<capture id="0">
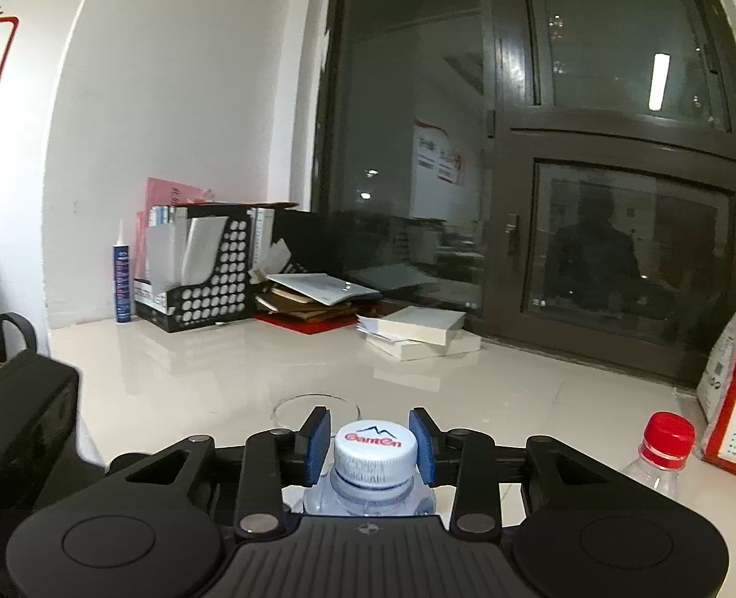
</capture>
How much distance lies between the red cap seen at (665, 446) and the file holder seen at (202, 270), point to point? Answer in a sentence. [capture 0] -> The file holder seen at (202, 270) lies at a distance from the red cap seen at (665, 446) of about 943 mm.
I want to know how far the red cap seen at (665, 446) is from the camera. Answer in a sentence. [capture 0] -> The distance from the camera to the red cap seen at (665, 446) is 133 mm.
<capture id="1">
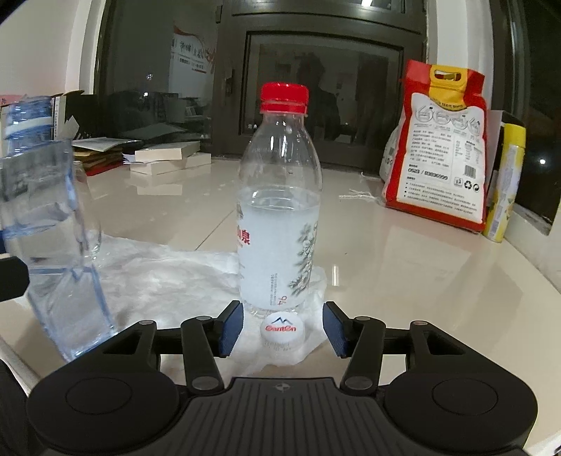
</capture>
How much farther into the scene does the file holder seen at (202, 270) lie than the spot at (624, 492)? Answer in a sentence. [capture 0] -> Measured from the camera, the file holder seen at (202, 270) sits behind the spot at (624, 492) by 815 mm.
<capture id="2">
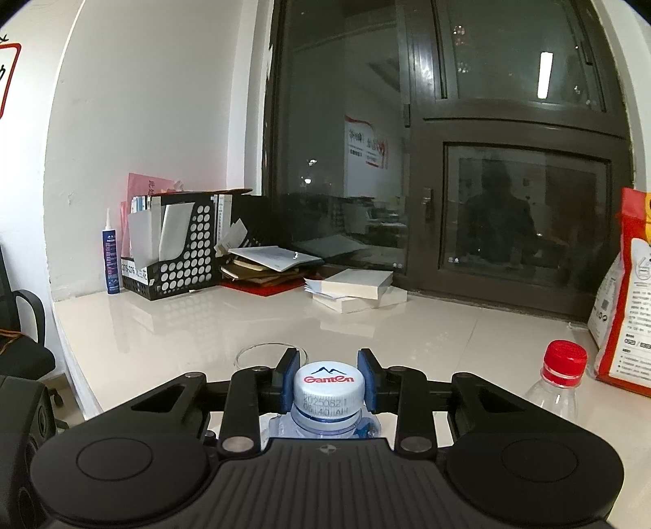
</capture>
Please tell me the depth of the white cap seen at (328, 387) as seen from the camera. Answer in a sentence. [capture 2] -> From the look of it, the white cap seen at (328, 387) is 102 mm from the camera.
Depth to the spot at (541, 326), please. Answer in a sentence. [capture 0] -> The camera depth at the spot at (541, 326) is 850 mm.
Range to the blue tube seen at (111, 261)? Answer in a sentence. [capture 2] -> The distance between the lens and the blue tube seen at (111, 261) is 815 mm.
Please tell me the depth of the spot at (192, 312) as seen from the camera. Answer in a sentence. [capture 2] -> Looking through the camera, the spot at (192, 312) is about 731 mm away.
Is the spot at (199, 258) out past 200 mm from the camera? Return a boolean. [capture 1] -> True
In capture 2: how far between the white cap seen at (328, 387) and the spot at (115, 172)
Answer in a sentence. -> The real-world distance between the white cap seen at (328, 387) and the spot at (115, 172) is approximately 1105 mm.
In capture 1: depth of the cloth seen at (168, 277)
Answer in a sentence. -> Relative to the camera, the cloth seen at (168, 277) sits at a depth of 249 mm.
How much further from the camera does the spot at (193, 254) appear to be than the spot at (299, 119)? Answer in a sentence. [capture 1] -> Relative to the spot at (299, 119), the spot at (193, 254) is further back by 134 mm.
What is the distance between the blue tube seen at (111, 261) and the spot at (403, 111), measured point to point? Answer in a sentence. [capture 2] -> The distance separating the blue tube seen at (111, 261) and the spot at (403, 111) is roughly 1085 mm.
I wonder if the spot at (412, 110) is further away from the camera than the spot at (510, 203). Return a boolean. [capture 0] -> True
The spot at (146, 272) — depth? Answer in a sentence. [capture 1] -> From where the picture was taken, the spot at (146, 272) is about 251 mm away.
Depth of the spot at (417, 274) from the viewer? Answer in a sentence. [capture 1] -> The photo places the spot at (417, 274) at a depth of 296 mm.
